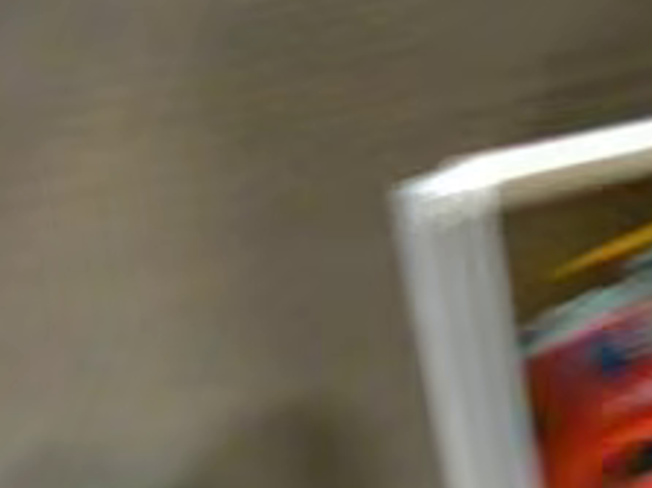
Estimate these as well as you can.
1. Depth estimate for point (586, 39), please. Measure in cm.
26.1
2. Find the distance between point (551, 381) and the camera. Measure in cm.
21.6
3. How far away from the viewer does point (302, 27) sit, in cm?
27.8
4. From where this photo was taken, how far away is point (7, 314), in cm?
29.2
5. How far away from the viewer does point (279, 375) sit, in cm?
27.4
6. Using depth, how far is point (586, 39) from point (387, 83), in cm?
5.7
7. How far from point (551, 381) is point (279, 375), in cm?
8.8
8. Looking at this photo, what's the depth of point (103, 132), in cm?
28.9
